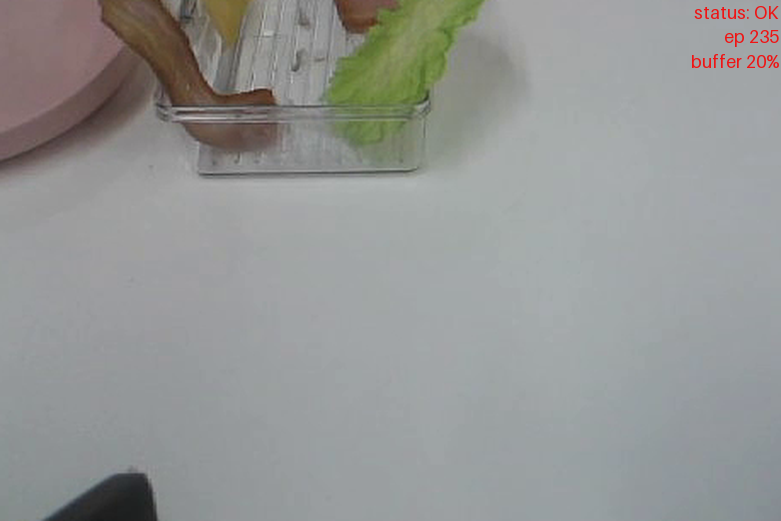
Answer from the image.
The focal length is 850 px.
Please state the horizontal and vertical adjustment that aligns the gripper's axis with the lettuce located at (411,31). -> left by 23mm, then up by 43mm
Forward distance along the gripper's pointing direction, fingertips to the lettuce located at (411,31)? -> 357mm
